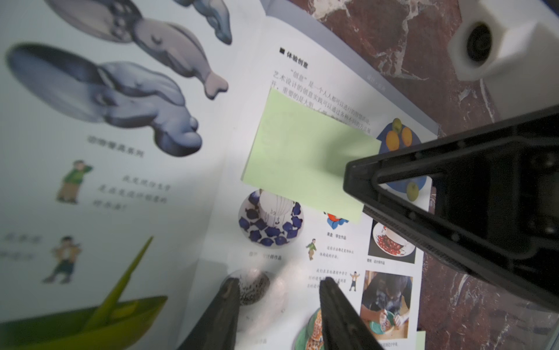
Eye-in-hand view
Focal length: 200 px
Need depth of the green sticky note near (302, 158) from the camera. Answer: 118 millimeters
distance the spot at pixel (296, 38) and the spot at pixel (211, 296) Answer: 142 millimeters
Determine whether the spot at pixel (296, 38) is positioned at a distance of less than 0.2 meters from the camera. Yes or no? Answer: yes
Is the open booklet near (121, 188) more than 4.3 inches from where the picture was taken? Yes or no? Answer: no
